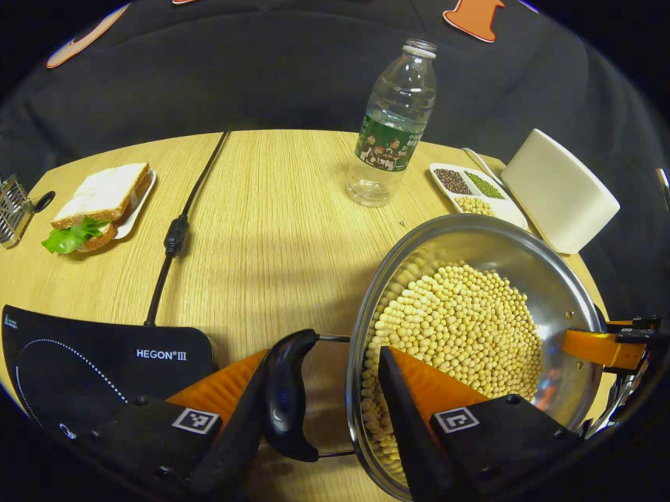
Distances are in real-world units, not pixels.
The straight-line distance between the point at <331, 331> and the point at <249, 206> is 11.3 centimetres.
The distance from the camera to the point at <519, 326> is 14.5 centimetres.
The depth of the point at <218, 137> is 22.4 centimetres.
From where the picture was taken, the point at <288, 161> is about 21.3 centimetres away.
